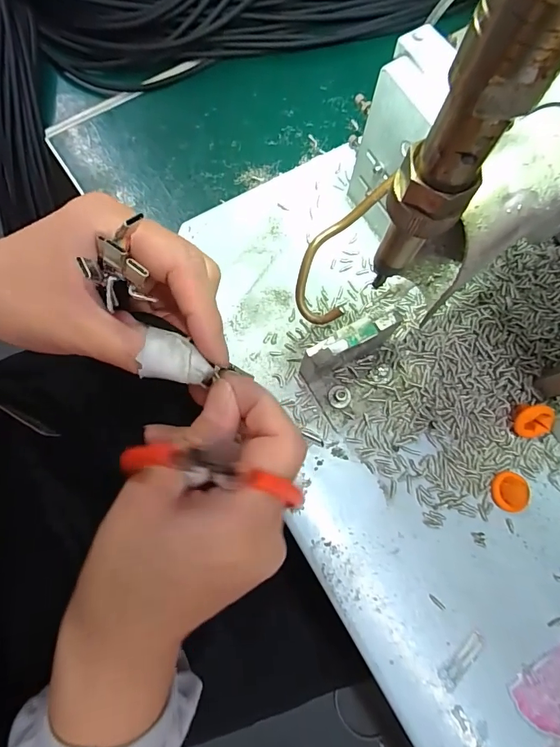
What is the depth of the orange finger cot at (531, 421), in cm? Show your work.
Edge pixels: (512, 421), (555, 421)
Real span: about 2.3 cm
Span in pixels = 555 - 512 = 43 px
Focal length: about 420 px
Distance = focal length * real span / span in pixels = 420 * 2.3 / 43 = 22.5 cm
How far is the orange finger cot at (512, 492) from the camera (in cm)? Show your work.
Edge pixels: (510, 471), (510, 513)
Real span: about 2.2 cm
Span in pixels = 513 - 471 = 42 px
Distance = focal length * real span / span in pixels = 420 * 2.2 / 42 = 22.0 cm
